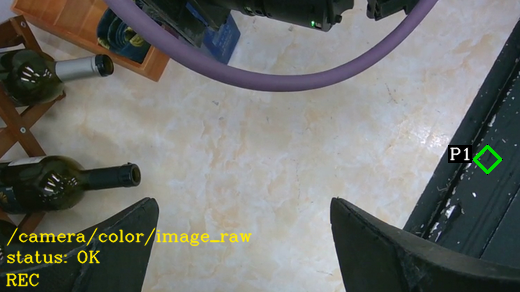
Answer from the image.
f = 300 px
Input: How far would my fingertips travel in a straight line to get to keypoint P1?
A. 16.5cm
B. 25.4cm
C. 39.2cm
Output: C. 39.2cm
